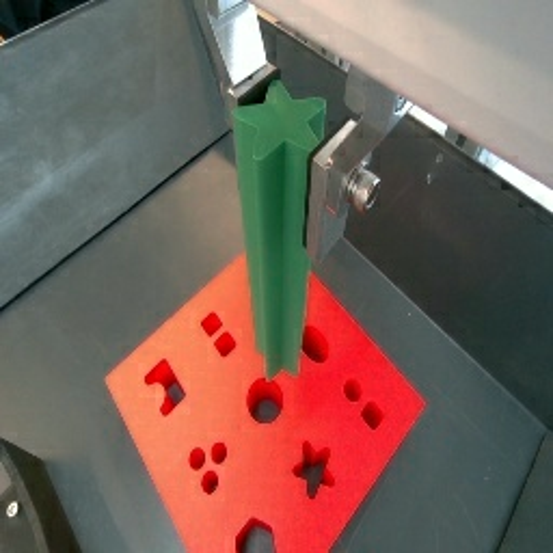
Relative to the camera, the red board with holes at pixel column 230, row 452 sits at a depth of 0.311 m.
